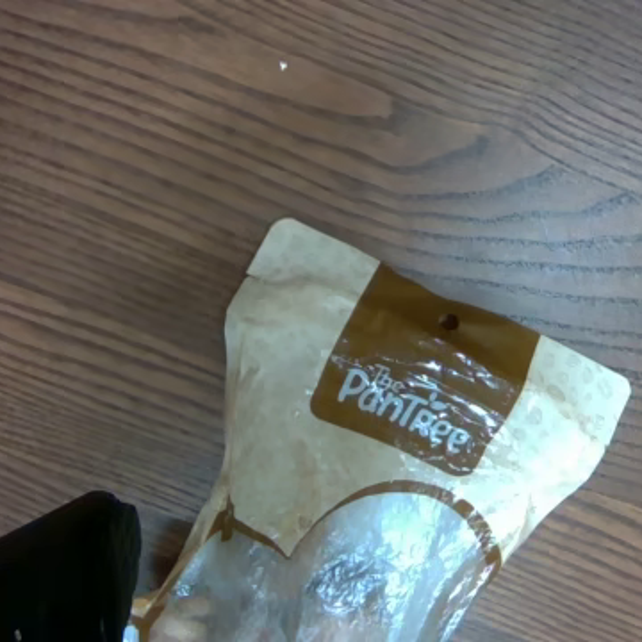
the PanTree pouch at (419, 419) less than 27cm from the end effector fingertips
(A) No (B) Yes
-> (B) Yes
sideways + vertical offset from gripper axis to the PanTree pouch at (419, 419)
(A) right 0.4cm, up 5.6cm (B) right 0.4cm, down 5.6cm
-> (B) right 0.4cm, down 5.6cm
